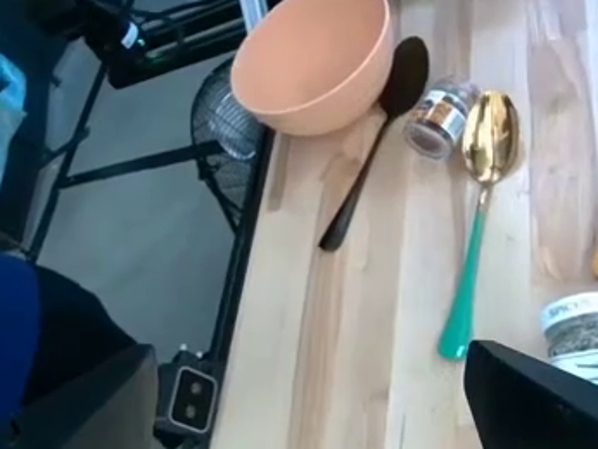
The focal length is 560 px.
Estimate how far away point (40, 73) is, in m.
2.758
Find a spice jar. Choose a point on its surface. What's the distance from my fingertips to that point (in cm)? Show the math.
Where the fingertips would meet: pixel (324, 372), depth ≈ 10.9 cm
Spice jar: pixel (432, 128), depth ≈ 41.9 cm
Ahead = object depth - fingertip depth = 41.9 - 10.9 = 31.0 cm
Right of the fingertips ≈ 11.1 cm
Down from the fingertips ≈ -12.9 cm
Total distance = sqrt(ahead^2 + right^2 + down^2) = sqrt(31.0^2 + 11.1^2 + (-12.9)^2) = 35.4 cm
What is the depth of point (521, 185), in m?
0.400
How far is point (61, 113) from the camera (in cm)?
272.7
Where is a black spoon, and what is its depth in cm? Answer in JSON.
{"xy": [405, 85], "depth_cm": 48.5}
